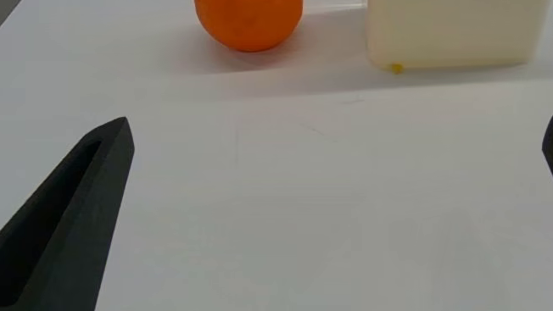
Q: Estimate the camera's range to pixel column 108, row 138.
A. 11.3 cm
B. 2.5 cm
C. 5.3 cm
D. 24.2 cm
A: A
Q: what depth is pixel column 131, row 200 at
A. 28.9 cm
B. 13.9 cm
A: A
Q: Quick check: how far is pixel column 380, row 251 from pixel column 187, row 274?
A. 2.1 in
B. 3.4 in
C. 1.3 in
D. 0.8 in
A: B
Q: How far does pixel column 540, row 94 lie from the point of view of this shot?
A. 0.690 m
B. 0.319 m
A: B
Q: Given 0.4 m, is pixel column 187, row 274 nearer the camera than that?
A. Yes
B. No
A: A
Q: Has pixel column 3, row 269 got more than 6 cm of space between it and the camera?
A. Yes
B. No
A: A
